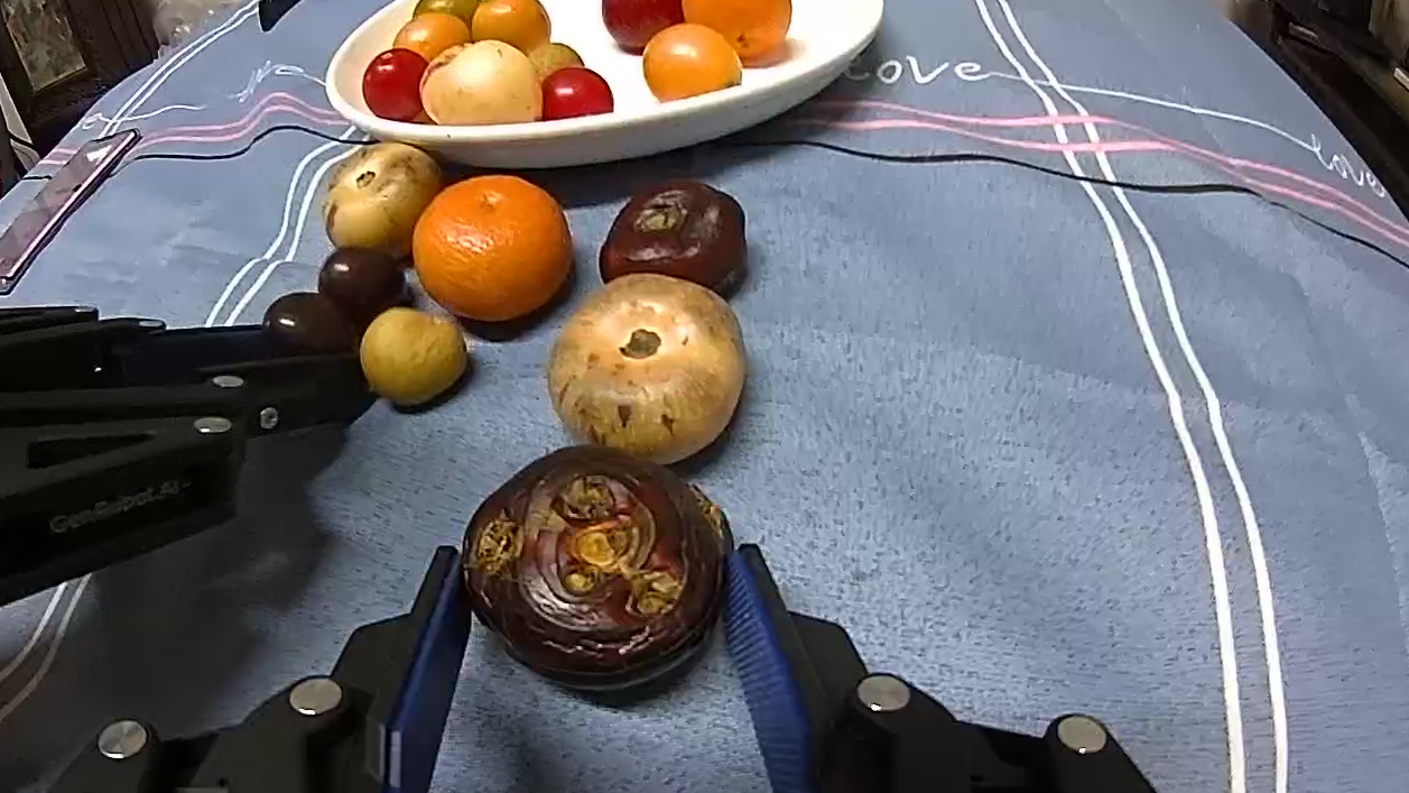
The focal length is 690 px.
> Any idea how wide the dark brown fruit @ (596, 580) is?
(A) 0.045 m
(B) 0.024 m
A
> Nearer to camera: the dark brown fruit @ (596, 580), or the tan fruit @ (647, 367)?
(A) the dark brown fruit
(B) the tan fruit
A
